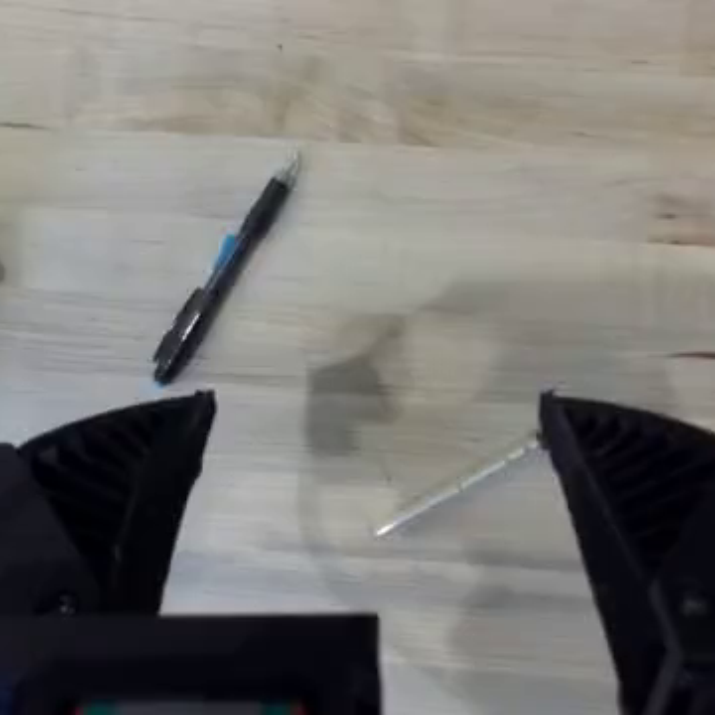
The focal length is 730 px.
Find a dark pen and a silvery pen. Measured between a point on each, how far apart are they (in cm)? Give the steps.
Dark pen: pixel (223, 273), depth: about 39.5 cm
Silvery pen: pixel (459, 487), depth: about 39.5 cm
Difference in the image plane: about 17.3 cm
Depth difference = 39.5 - 39.5 = 0.0 cm
Distance = sqrt(difference in the image plane^2 + depth difference^2) = sqrt(17.3^2 + 0.0^2) = 17.3 cm
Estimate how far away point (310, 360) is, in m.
0.40
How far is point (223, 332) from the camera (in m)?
0.40
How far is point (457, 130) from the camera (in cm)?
39.5
